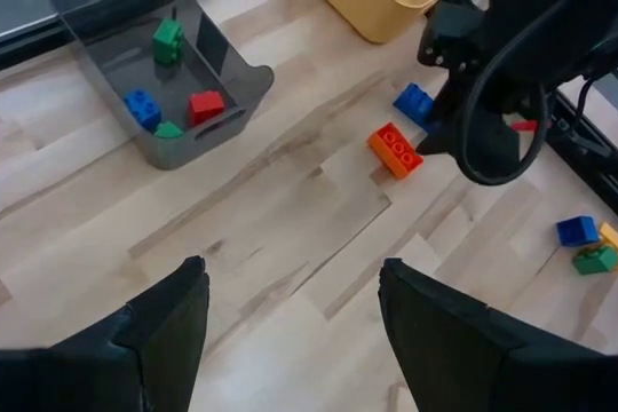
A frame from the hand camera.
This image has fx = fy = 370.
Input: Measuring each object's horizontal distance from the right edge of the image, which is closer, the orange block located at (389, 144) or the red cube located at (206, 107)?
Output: the orange block
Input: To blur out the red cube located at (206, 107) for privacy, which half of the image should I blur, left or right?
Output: left
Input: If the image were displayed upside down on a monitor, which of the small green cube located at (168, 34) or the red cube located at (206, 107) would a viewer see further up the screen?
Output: the red cube
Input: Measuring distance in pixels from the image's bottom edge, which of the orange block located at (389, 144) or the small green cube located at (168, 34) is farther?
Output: the small green cube
